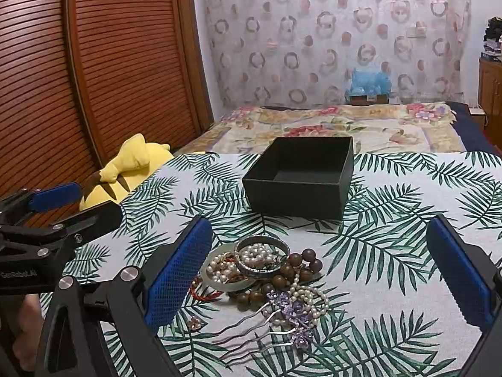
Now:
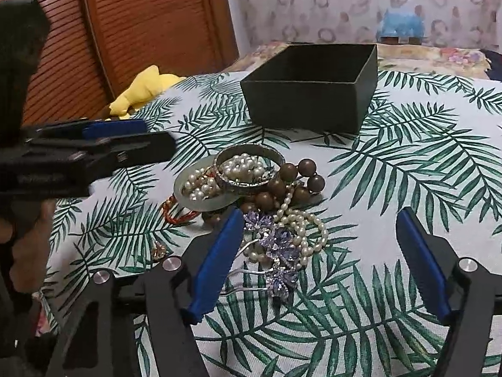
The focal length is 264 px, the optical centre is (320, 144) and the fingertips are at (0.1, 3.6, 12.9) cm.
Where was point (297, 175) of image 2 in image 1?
[301, 261]
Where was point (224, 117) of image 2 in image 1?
[224, 203]
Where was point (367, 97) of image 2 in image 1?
[346, 184]
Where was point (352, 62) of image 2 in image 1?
[333, 159]
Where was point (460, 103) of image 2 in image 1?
[424, 181]
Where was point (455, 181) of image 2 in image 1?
[420, 252]
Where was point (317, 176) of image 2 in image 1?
[316, 260]
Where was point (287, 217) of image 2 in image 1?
[297, 292]
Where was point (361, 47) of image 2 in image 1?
[339, 140]
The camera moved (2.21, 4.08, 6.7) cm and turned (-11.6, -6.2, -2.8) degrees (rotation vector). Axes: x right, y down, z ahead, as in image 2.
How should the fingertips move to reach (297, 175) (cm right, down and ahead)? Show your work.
In image 1: (301, 261)
Lens distortion: small
Without the rotation = (301, 261) rotated by (11.6, 6.2, 2.8) degrees = (326, 201)
Parallax in x = 326 - 297 = 29 px
Pixels from centre = 326 - 320 = 6 px
Depth = (focal length * move right - pixels from centre * move ahead) / parallax = (264 * 2.21 - 6 * 6.7) / 29 = (583.44 - 40.2) / 29 = 543.24 / 29 = 18.7 cm
Right of the camera = (x - centre x) * depth / focal length = (297 - 320) * 18.7 / 264 = -1.6 cm
Down from the camera = (y - centre y) * depth / focal length = (175 - 144) * 18.7 / 264 = 2.2 cm
From the fingertips = (right, down, depth) - fingertips = (-1.6, 2.2, 18.7) - (0.1, 3.6, 12.9) = (-1.7, -1.4, 5.8) cm
Would closing now pinch that exact spot? no
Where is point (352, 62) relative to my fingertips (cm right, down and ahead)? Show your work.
In image 1: (333, 159)
Lens distortion: too large to triangulate
Estimated depth: about 34.1 cm
Right of the camera: about 4.3 cm
Down from the camera: about -11.1 cm
From the fingertips = (right, down, depth) - fingertips = (4.3, -11.1, 34.1) - (0.1, 3.6, 12.9) = (4.2, -14.7, 21.2) cm
Would closing now pinch that exact spot? no
